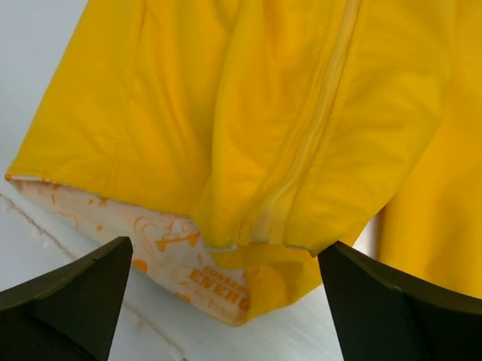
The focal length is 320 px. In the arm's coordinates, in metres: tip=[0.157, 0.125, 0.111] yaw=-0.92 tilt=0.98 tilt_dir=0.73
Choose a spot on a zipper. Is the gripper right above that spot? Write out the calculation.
Zipper: at (332, 74)
Going straight down, the gripper lands at: (231, 241)
Offset right in the image ≈ 0.062 m
Offset up in the image ≈ 0.100 m
Image right, in the arm's axes = (cos(yaw), sin(yaw)) = (cos(-0.92), sin(-0.92)) = (0.606, -0.796)
Image up, in the arm's axes = (-sin(yaw), cos(yaw)) = (0.796, 0.606)
Move = offset right * image right + offset up * image up = 0.062 * (0.606, -0.796) + 0.100 * (0.796, 0.606) = (0.117, 0.011) m
Target = tip + move = (0.157, 0.125) + (0.117, 0.011) = (0.274, 0.136) m
Length of the move = sqrt(0.117^2 + 0.011^2) = 0.118 m
Lined up (within 0.02 m)? 0.118 >= 0.02, so no
